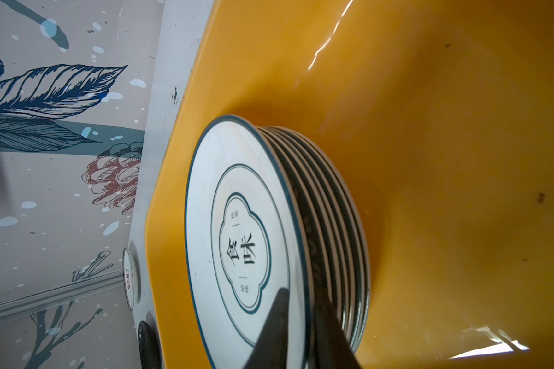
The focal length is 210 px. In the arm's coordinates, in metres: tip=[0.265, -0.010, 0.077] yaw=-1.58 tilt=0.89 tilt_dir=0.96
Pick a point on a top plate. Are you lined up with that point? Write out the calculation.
Top plate: pixel (245, 239)
Spot straight below the gripper: (366, 258)
Offset right in the picture: about -0.064 m
Offset up in the picture: about 0.009 m
Picture right, in the arm's axes = (cos(yaw), sin(yaw)) = (cos(-1.58), sin(-1.58)) = (-0.009, -1.000)
Picture up, in the arm's axes = (-sin(yaw), cos(yaw)) = (1.000, -0.009)
Move = offset right * picture right + offset up * picture up = -0.064 * (-0.009, -1.000) + 0.009 * (1.000, -0.009) = (0.010, 0.064) m
Target = tip + move = (0.265, -0.010) + (0.010, 0.064) = (0.275, 0.054) m
Length of the move = sqrt(0.010^2 + 0.064^2) = 0.065 m
Lined up (within 0.02 m)? 0.065 >= 0.02, so no
